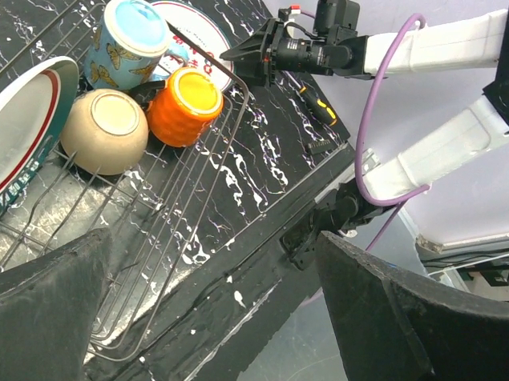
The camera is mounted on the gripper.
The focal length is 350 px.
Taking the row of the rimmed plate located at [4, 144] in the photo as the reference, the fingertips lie below it.
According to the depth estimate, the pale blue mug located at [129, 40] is 15.8 inches from the camera.
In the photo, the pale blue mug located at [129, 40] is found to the left of the gripper.
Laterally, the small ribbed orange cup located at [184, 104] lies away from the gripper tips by 1.6 inches left.
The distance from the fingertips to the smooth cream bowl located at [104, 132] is 12.0 inches.
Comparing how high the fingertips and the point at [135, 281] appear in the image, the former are higher.
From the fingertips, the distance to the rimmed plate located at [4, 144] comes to 11.8 inches.
